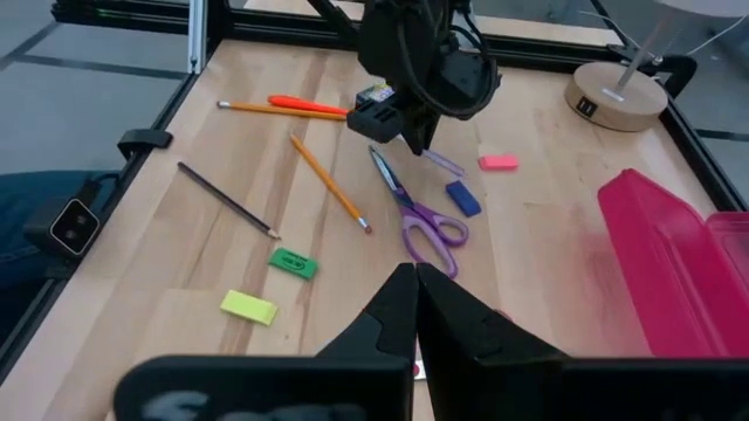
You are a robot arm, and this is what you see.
The dark pencil @ (225, 199) left or right of gripper?
A: left
B: right
Answer: A
Is the orange pencil @ (302, 150) situated farther than 80 cm from the tips of the gripper's fingers, straight-line?
A: Yes
B: No
Answer: B
Moving the gripper 10 cm ahead, are its fingertips carried past the dark pencil @ (225, 199)?
A: No
B: Yes
Answer: A
